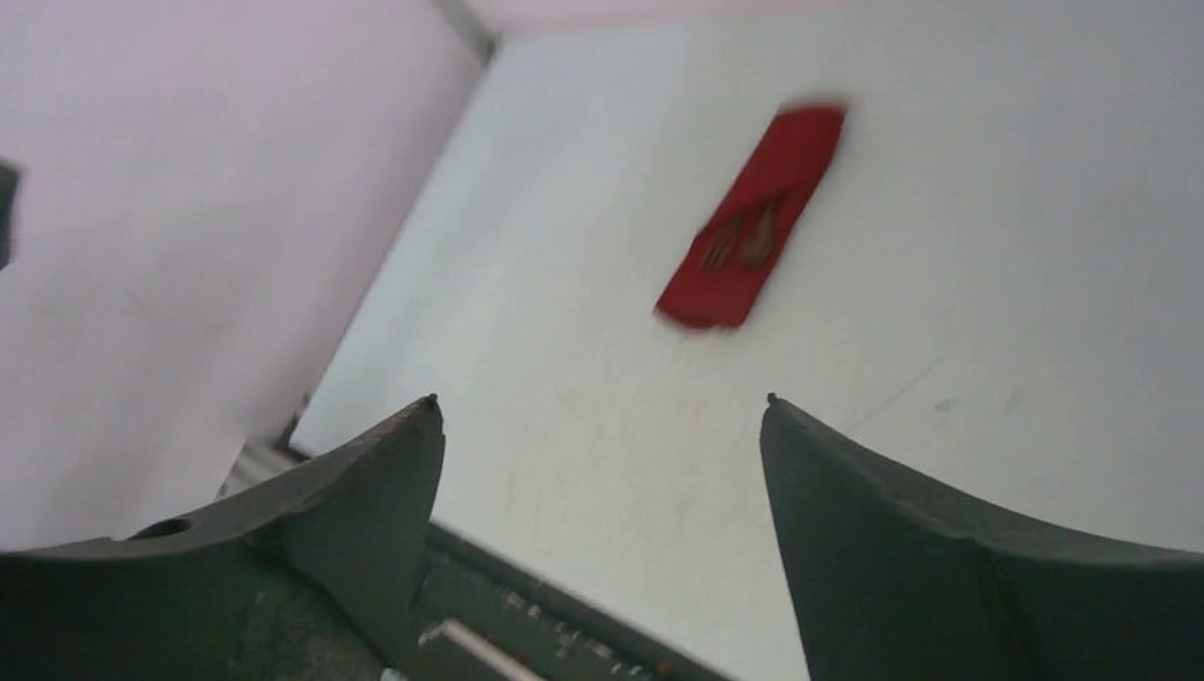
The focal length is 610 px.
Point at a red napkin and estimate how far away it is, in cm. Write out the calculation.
Location: (709, 298)
Opposite edges: (690, 329), (823, 102)
Span in pixels = √((823 − 690)² + (329 − 102)²) = 263 px
Physical span ≈ 26.5 cm
Distance = focal length × physical span ÷ span in pixels = 610 × 26.5 ÷ 263 = 61.5 cm
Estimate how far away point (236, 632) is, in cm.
6.6
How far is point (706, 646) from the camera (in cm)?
48.2
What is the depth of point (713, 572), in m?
0.50
